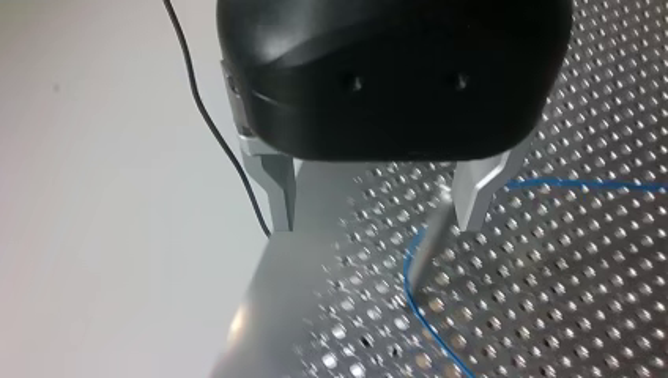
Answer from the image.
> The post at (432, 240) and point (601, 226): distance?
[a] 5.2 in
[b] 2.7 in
[a] 5.2 in
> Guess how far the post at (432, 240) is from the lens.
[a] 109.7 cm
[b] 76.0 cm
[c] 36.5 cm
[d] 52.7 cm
[c] 36.5 cm
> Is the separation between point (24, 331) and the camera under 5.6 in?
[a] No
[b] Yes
[a] No
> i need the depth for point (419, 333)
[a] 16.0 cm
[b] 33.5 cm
[b] 33.5 cm
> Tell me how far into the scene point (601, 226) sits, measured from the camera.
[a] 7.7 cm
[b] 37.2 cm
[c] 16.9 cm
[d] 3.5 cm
[b] 37.2 cm
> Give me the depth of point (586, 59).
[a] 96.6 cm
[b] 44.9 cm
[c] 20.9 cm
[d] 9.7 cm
[b] 44.9 cm
